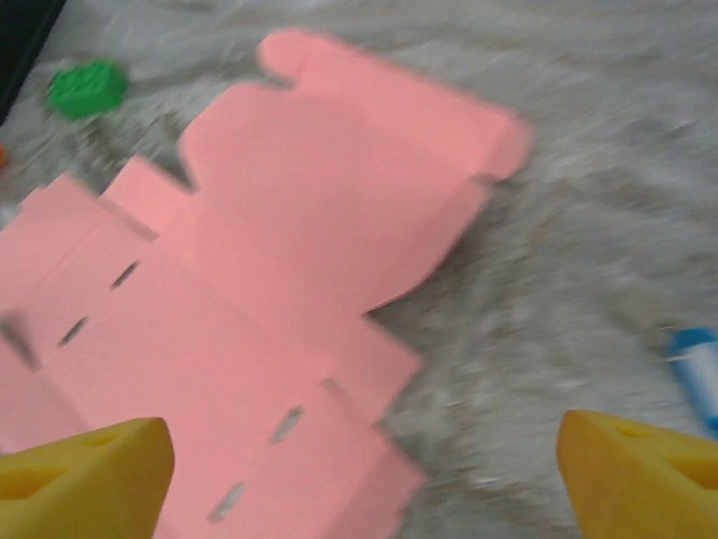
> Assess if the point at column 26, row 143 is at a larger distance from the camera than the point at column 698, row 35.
yes
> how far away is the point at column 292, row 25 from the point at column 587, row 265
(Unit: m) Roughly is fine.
0.27 m
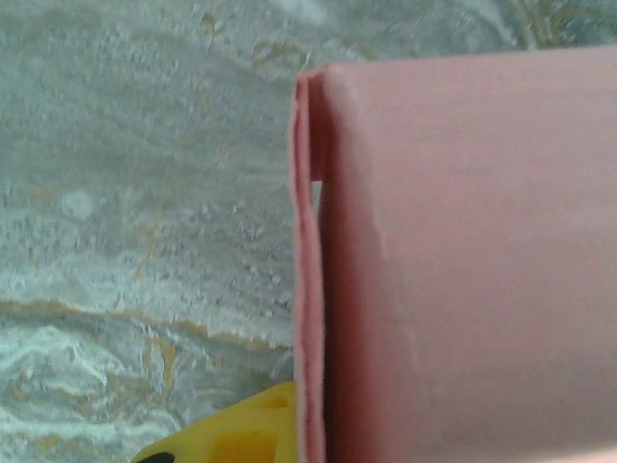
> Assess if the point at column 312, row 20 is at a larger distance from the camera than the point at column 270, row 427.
yes
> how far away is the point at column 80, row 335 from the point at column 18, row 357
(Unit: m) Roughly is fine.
0.02 m
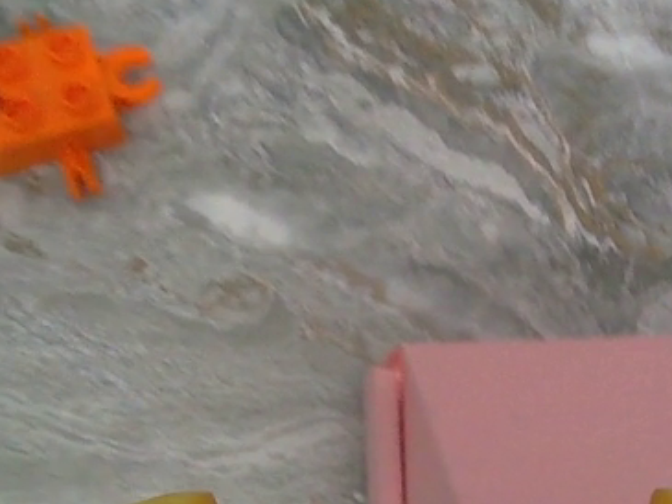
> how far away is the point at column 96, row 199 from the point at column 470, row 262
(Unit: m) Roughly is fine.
0.12 m
